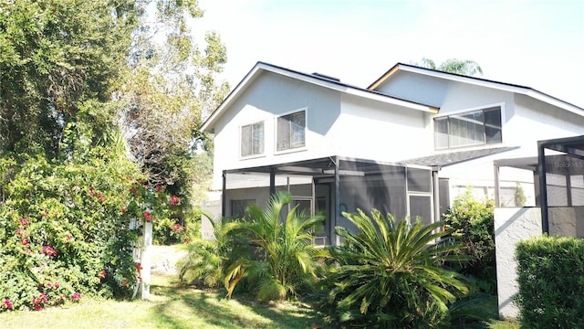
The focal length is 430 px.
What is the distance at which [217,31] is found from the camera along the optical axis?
26328 mm

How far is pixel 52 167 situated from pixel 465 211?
31.7ft

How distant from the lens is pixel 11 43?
989cm

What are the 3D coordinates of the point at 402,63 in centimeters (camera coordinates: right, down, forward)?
(424, -385, 1661)

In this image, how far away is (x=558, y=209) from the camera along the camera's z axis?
6.93 metres

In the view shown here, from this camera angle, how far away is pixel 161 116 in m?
21.3

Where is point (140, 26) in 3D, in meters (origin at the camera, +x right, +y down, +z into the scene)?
(-9.21, -8.38, 26.36)

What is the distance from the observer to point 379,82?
694 inches

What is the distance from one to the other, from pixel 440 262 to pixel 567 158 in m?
3.09

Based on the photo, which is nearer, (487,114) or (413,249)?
(413,249)

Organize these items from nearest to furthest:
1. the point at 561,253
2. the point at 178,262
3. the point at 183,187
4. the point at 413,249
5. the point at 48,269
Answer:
1. the point at 561,253
2. the point at 413,249
3. the point at 48,269
4. the point at 178,262
5. the point at 183,187

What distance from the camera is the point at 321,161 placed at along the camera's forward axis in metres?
12.1

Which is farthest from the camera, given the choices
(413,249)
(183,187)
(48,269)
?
(183,187)

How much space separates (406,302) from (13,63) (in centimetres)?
986

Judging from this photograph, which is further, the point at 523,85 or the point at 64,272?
the point at 523,85

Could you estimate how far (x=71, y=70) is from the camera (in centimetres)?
1321

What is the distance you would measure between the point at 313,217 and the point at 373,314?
383 cm

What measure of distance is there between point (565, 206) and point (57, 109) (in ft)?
46.7

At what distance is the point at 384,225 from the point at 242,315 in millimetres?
3300

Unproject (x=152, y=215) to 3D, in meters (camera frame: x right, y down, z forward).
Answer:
(-3.03, 1.10, 9.48)

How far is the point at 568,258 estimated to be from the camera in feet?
17.7

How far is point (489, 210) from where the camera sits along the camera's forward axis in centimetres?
1066

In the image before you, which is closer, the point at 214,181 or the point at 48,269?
the point at 48,269
